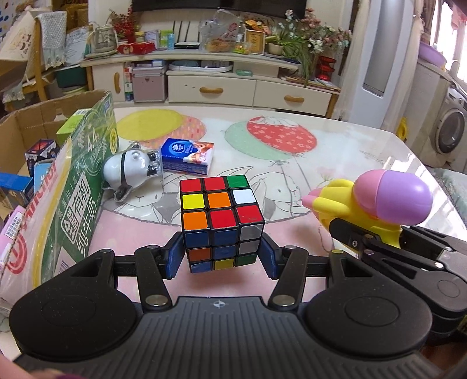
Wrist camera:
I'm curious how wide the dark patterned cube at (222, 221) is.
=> About 1.9in, judging by the image.
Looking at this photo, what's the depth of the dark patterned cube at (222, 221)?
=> It's roughly 4.9in from the lens.
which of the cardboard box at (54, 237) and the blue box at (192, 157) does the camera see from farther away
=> It would be the blue box.
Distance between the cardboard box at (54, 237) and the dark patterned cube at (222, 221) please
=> ~5.0in
